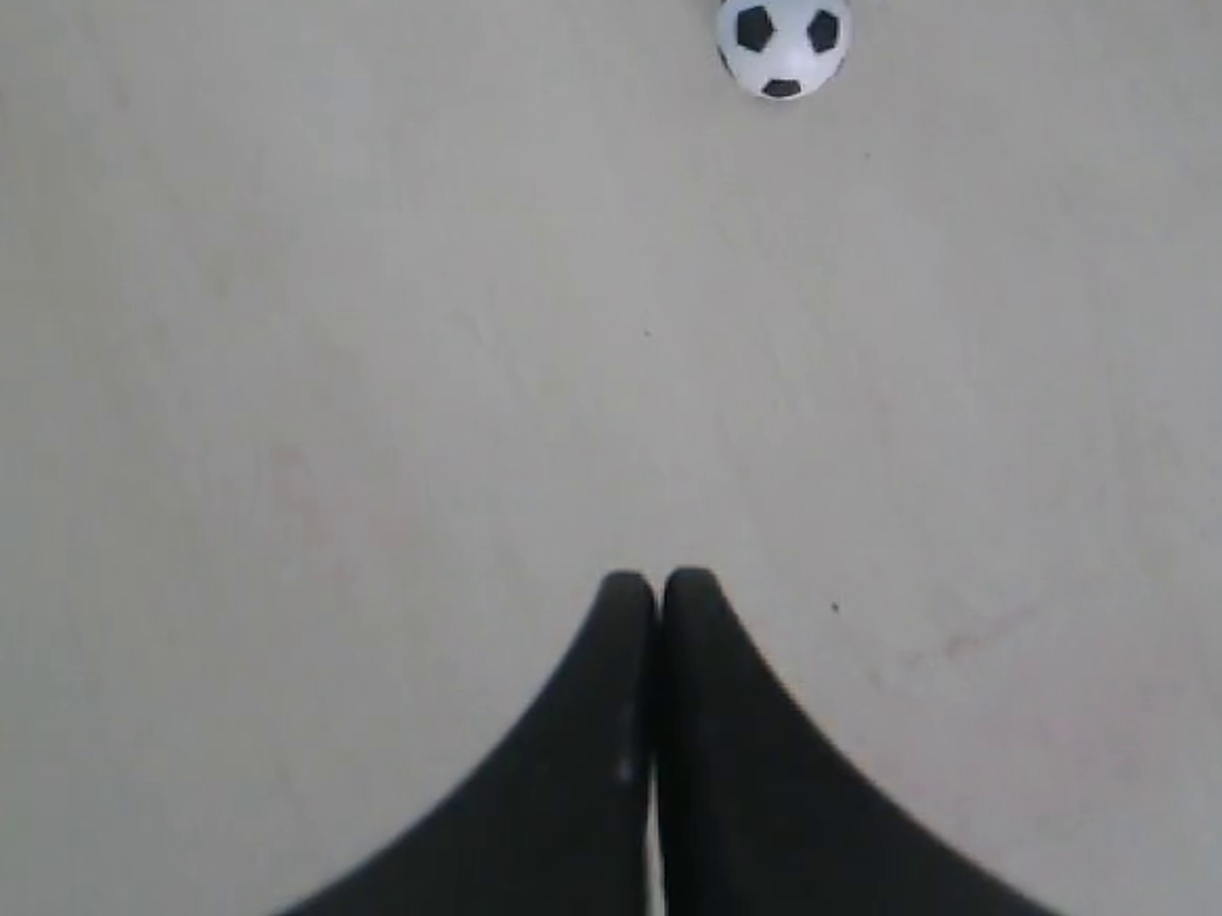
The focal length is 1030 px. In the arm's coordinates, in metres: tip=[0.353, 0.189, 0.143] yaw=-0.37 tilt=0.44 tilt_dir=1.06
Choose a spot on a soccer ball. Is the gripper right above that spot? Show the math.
Soccer ball: at (784, 19)
Spot straight below the gripper: (614, 536)
Error right in the picture ≈ 0.038 m
Error up in the picture ≈ 0.129 m
Picture right, in the arm's axes = (cos(yaw), sin(yaw)) = (cos(-0.37), sin(-0.37)) = (0.932, -0.362)
Picture up, in the arm's axes = (-sin(yaw), cos(yaw)) = (0.362, 0.932)
Move = error right × picture right + error up × picture up = 0.038 × (0.932, -0.362) + 0.129 × (0.362, 0.932) = (0.082, 0.106) m
Target = tip + move = (0.353, 0.189) + (0.082, 0.106) = (0.435, 0.295) m
Length of the move = √(0.082² + 0.106²) = 0.134 m
Lined up (within 0.02 m)? 0.134 ≥ 0.02, so no
